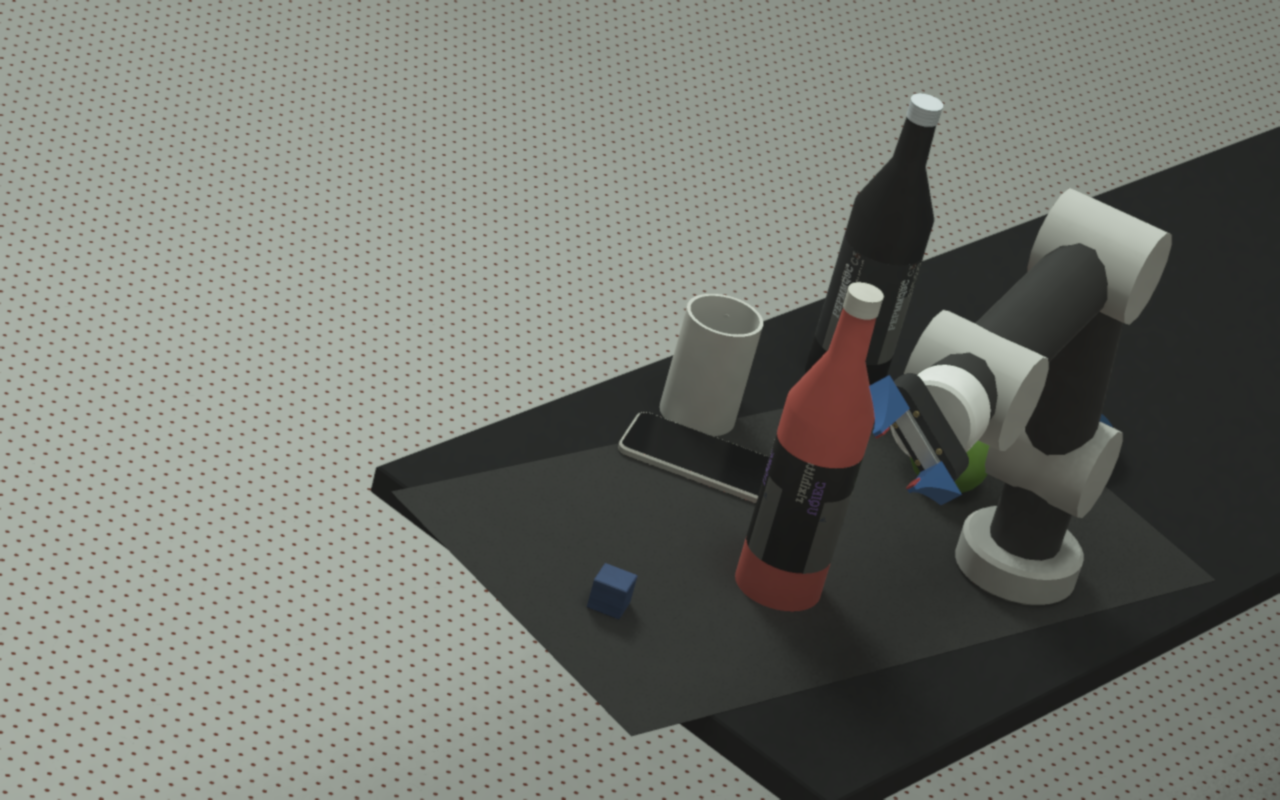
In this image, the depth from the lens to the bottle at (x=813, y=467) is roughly 11.4 feet.
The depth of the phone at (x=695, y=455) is 12.2 feet.
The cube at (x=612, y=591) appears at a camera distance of 11.4 feet.
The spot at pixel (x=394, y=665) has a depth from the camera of 14.4 feet.
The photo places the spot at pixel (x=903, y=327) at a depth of 13.1 feet.
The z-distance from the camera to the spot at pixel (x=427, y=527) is 11.6 feet.
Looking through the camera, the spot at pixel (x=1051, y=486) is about 11.7 feet away.
